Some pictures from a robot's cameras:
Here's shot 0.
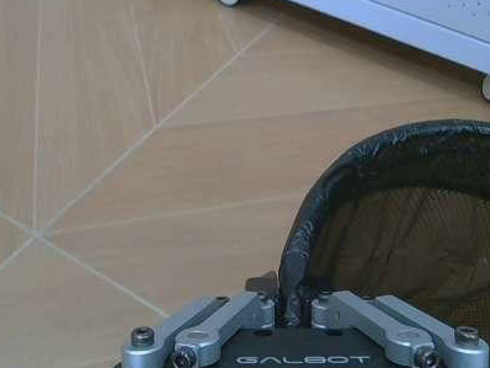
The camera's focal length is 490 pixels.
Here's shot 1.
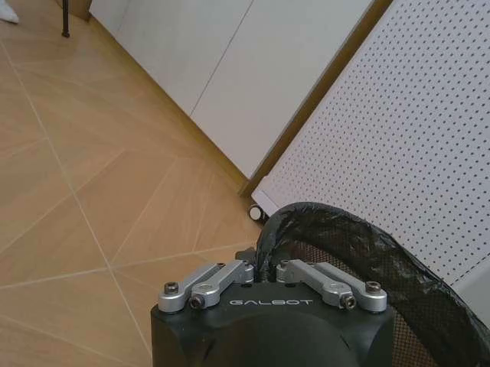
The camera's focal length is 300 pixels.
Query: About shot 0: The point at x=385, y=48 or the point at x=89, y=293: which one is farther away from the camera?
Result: the point at x=385, y=48
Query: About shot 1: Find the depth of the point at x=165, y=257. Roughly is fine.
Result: around 64 cm
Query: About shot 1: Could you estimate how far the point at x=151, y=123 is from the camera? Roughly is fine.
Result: around 116 cm
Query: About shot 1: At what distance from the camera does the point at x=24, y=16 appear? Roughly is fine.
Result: around 133 cm
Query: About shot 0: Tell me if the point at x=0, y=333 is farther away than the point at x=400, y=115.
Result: no
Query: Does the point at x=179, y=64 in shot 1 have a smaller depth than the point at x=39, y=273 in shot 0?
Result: no
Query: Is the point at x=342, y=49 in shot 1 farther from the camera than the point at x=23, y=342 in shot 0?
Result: yes
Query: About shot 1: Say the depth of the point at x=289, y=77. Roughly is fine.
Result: around 97 cm
